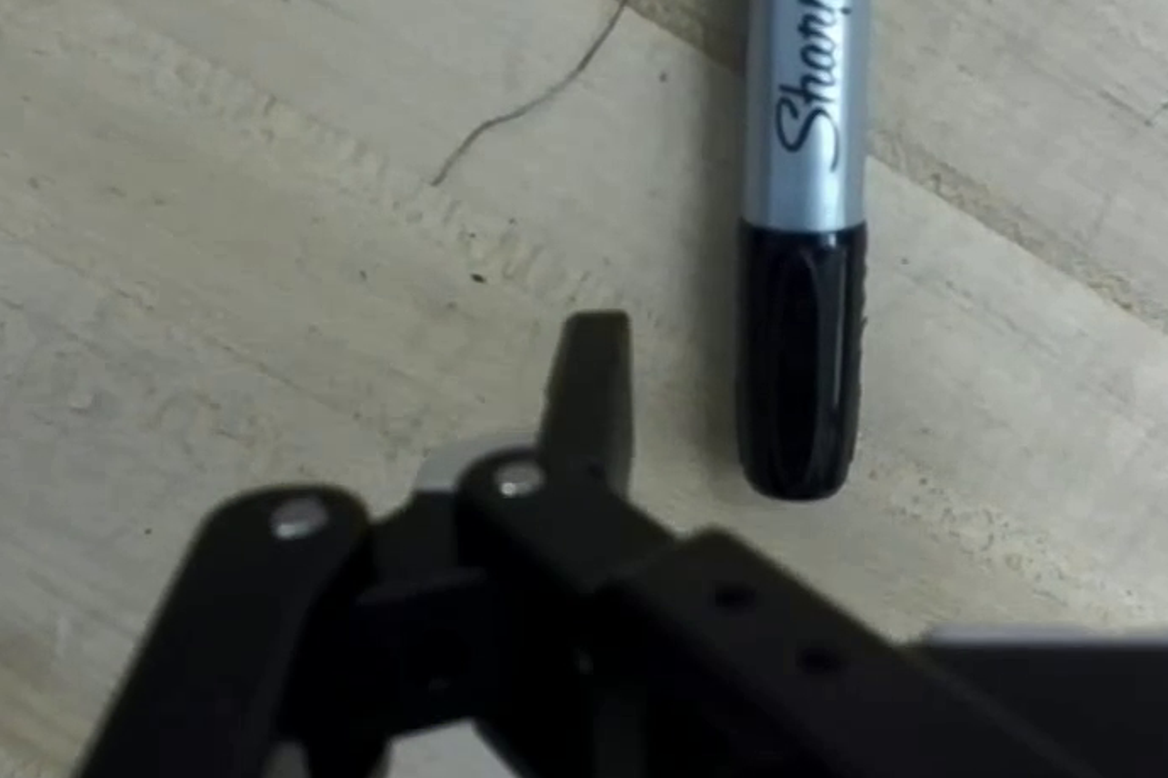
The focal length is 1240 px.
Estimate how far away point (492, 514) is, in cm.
10.9
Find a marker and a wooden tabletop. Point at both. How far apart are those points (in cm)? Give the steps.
Marker: pixel (807, 75), depth ≈ 20.3 cm
Wooden tabletop: pixel (204, 177), depth ≈ 22.2 cm
Gap in the image plane ≈ 10.8 cm
Depth gap = 22.2 − 20.3 = 1.9 cm
Distance = √(gap in the image plane² + depth gap²) = √(10.8² + 1.9²) = 11.0 cm
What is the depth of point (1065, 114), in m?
0.228
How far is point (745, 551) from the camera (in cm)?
9.8
